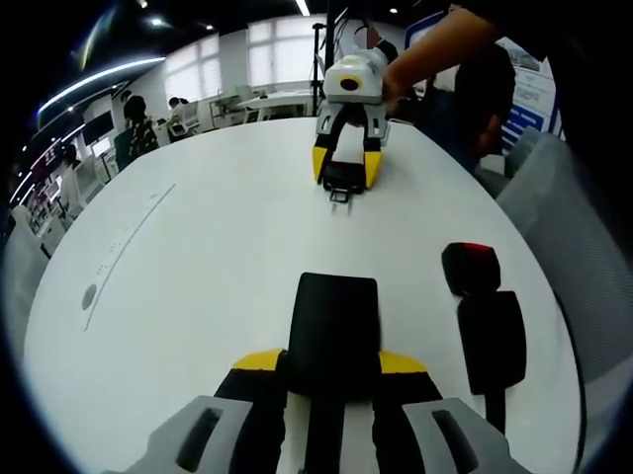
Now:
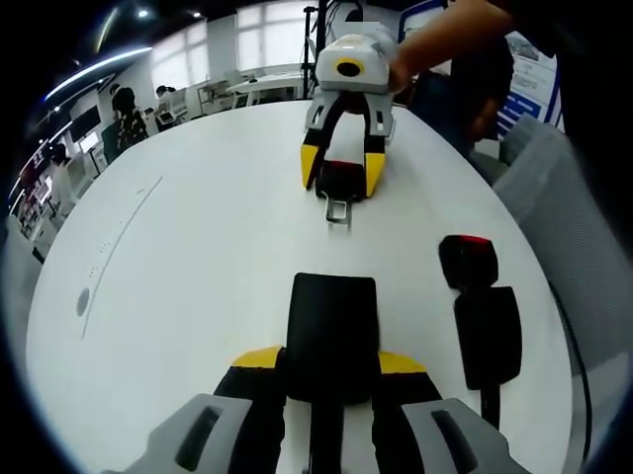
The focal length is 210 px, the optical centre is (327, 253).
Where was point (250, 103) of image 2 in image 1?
[261, 118]
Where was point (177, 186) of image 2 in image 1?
[189, 193]
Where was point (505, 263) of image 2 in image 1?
[508, 271]
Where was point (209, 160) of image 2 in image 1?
[220, 170]
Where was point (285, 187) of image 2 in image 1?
[293, 197]
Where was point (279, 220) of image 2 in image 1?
[287, 227]
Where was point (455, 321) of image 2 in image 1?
[457, 325]
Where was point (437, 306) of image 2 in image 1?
[440, 310]
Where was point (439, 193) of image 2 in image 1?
[442, 204]
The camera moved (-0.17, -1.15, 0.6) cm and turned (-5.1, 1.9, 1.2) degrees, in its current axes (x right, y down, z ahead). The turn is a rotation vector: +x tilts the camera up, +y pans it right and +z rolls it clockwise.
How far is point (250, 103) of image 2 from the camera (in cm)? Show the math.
Match in image 1: (261, 118)
Lens distortion: too large to triangulate
Estimated depth ≈ 143.3 cm
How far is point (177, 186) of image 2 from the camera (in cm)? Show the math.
Match in image 1: (189, 193)
Lens distortion: too large to triangulate
Estimated depth ≈ 25.0 cm
